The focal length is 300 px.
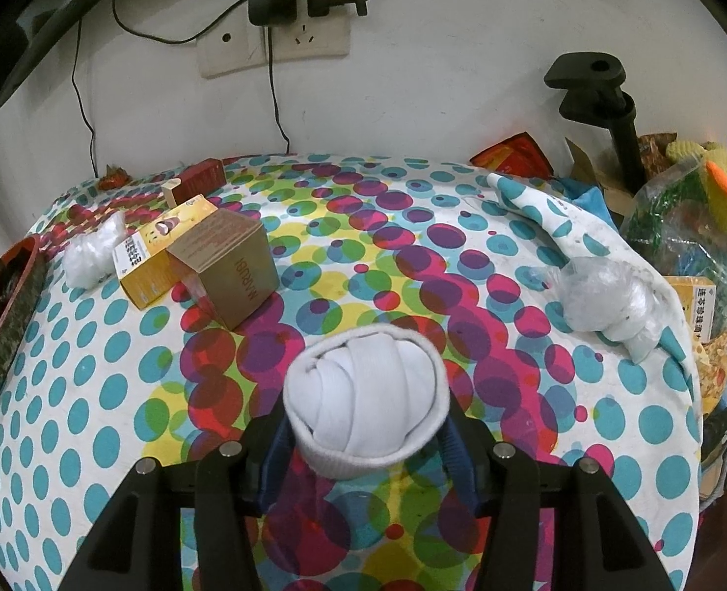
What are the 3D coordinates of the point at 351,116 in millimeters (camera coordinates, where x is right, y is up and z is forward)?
(-13, 190, 280)

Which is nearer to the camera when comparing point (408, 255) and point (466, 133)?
point (408, 255)

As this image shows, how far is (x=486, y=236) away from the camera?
0.205 metres

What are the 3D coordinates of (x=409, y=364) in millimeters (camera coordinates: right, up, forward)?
(15, -23, 98)

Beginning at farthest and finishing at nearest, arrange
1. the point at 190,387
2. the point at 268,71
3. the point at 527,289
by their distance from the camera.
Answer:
the point at 268,71 > the point at 527,289 > the point at 190,387

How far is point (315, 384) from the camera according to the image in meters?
0.092

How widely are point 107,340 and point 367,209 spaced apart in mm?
217

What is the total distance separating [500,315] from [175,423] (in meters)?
0.180

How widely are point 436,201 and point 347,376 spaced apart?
0.621 feet

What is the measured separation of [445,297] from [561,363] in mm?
76

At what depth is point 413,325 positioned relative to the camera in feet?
0.504

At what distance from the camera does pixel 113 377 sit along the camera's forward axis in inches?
5.14

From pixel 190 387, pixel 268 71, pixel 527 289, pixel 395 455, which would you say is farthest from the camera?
pixel 268 71

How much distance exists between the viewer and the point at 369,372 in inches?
3.63

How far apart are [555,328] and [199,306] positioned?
208mm

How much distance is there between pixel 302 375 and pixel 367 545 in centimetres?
7.1

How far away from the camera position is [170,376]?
13.4 cm

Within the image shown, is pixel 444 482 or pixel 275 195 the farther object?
pixel 275 195

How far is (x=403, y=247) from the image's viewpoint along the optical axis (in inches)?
7.74

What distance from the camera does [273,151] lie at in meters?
0.319

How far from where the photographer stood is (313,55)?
8.95 inches

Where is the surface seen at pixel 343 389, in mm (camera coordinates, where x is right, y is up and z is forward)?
(-6, -29, 90)
